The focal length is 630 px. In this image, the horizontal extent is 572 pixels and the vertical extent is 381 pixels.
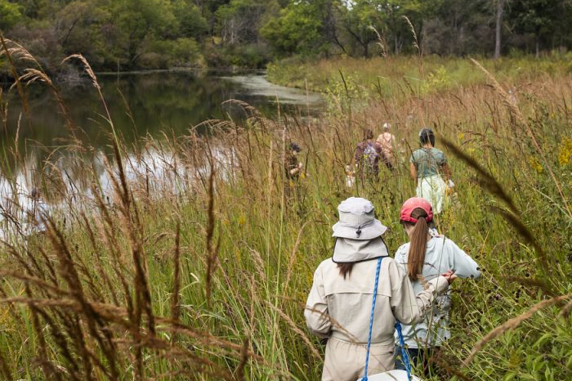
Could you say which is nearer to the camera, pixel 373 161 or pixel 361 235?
pixel 361 235

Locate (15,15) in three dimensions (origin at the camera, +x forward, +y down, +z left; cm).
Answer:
(4807, -1335, 2064)

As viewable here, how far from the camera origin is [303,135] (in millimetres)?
4936

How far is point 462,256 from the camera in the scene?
2932 millimetres

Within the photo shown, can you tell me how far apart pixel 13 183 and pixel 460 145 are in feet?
10.8

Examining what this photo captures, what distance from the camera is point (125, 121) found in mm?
22004

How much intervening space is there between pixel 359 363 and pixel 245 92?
31.8 metres

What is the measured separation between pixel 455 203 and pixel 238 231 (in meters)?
1.26

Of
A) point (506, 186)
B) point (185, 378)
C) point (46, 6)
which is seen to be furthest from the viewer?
point (46, 6)

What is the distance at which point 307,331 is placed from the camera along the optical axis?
3.01 metres

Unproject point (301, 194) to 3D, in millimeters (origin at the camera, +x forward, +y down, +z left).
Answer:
(4354, 28, -104)

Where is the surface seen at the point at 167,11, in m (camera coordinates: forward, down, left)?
(73.32, -20.99, 13.91)

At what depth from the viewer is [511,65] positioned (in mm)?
24372

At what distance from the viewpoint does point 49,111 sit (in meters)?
27.1

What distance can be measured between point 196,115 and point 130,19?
1835 inches

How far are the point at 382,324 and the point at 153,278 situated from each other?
1.06 metres

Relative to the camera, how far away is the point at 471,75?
2364 cm

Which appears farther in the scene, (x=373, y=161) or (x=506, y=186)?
(x=373, y=161)

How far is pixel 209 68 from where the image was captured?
68.0 meters

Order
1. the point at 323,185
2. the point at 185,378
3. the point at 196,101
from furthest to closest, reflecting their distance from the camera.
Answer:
the point at 196,101
the point at 323,185
the point at 185,378

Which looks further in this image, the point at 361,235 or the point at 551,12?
the point at 551,12

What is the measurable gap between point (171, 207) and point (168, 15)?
71.4 metres

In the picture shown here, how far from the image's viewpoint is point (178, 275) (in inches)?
40.3
